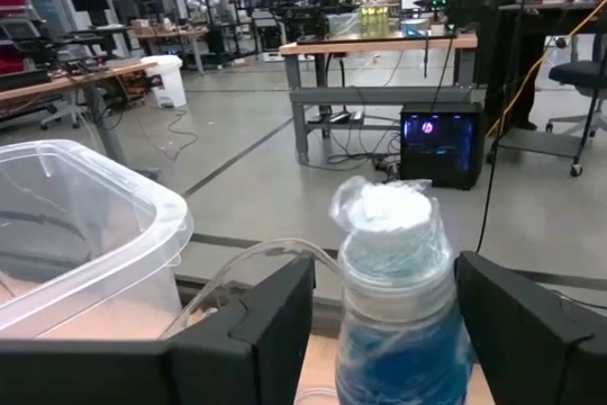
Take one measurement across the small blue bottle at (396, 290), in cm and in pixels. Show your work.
Physical span ≈ 3.2 cm
Opposite edges: (343, 292), (456, 289)
Span in the image = sqrt((456 - 343)^2 + (292 - 289)^2) = 113 px
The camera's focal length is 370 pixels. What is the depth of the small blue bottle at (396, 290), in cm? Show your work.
Distance from the camera = focal length * physical span / span in the image = 370 * 3.2 / 113 = 10.5 cm
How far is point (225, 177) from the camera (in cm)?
262.7
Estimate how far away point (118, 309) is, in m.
0.120
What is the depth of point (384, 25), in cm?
236.4
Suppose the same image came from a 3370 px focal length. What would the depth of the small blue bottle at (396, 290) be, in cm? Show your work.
Distance from the camera = focal length * physical span / span in the image = 3370 * 3.2 / 113 = 95.4 cm
